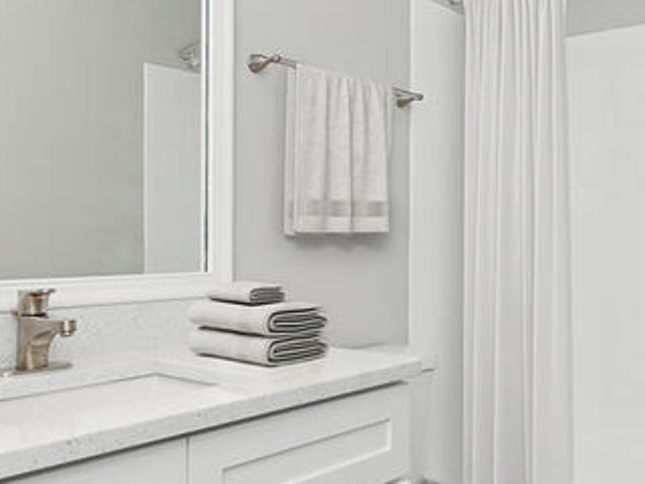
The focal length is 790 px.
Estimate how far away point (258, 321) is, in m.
1.541
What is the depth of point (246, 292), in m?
1.584
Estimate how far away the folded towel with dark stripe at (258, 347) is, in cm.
154.0
